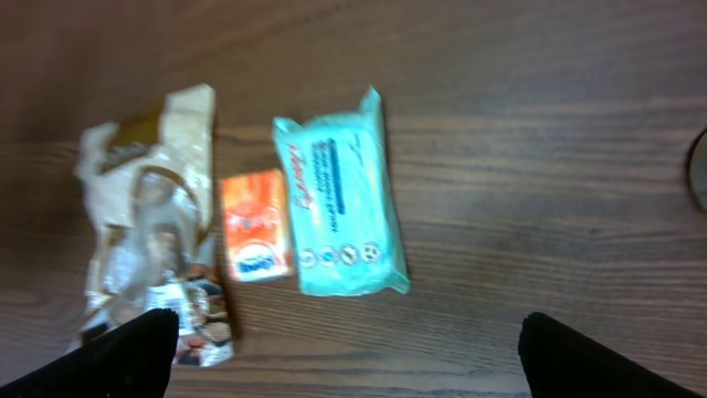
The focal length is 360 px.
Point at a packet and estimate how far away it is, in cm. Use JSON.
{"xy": [333, 148], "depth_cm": 23.6}
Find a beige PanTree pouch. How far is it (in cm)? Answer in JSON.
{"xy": [144, 169], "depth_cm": 28.6}
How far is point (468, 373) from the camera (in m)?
0.23
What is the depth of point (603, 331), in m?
0.20
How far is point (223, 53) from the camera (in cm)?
29.9
